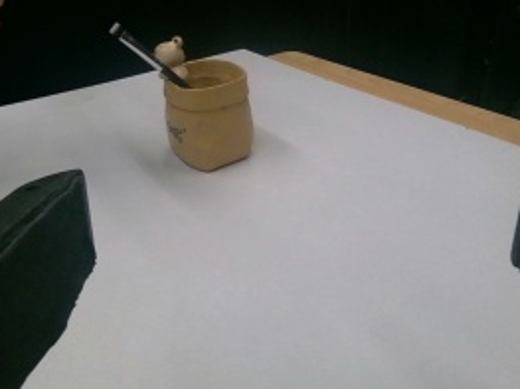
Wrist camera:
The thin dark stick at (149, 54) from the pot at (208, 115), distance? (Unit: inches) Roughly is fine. Just about 3 inches.
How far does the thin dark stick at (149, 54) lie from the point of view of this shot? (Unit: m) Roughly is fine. It's about 0.34 meters away.
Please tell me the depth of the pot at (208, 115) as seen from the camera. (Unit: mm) 348 millimeters.
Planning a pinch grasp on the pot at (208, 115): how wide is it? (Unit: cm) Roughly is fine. That'd be about 7 centimeters.
